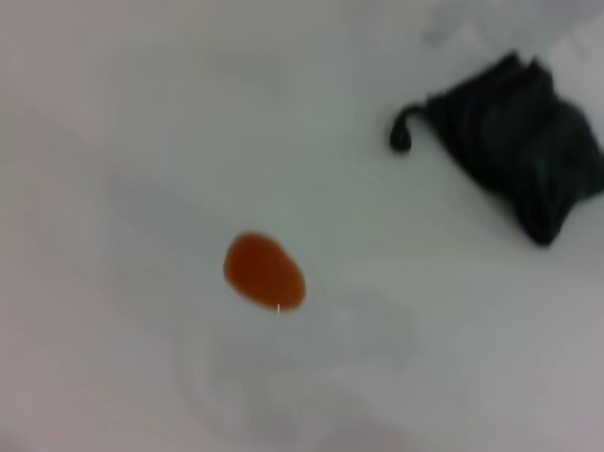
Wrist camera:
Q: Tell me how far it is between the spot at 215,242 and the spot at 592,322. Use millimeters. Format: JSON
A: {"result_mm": 219}
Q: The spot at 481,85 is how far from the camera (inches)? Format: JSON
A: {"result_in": 16.6}
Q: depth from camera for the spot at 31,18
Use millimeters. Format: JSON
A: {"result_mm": 366}
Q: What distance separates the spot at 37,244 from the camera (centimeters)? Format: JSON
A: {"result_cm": 31.1}
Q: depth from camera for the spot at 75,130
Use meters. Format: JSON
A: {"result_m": 0.344}
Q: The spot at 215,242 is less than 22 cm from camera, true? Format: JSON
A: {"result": false}
